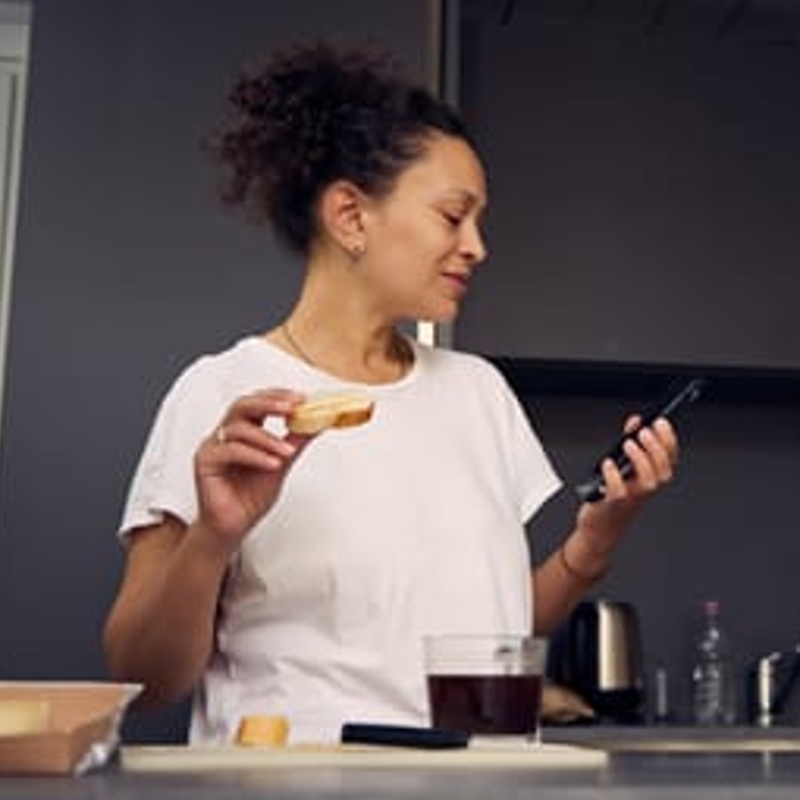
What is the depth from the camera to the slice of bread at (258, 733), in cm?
106.1
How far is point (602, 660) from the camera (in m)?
3.104
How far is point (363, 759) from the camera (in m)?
0.940
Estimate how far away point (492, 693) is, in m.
1.074
